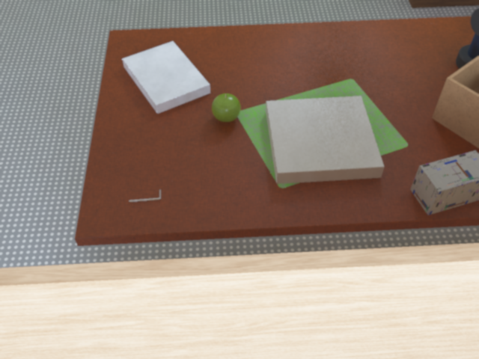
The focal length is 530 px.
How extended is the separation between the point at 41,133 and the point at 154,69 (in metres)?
1.006

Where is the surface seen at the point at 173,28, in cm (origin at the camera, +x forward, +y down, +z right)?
(147.6, -42.1, -18.5)

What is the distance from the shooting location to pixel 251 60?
1385 mm

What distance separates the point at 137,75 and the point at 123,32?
233 mm

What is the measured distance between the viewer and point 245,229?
1047 millimetres

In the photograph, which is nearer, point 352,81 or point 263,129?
point 263,129

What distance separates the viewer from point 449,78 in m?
1.148

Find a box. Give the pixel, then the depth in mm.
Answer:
(322, 140), 1149 mm

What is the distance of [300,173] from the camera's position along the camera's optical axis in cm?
109.8

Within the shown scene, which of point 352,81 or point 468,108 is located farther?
point 352,81

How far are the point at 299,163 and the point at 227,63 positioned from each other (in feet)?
1.352

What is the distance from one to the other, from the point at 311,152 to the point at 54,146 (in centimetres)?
130.7

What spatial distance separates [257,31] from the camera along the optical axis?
1467 millimetres

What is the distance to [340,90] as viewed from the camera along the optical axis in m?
1.307

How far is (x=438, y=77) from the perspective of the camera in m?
1.336

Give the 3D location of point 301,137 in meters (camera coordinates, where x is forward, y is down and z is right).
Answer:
(1.155, -0.092, 0.136)

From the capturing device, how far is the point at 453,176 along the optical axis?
1.029m

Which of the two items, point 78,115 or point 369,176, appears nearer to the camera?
point 369,176
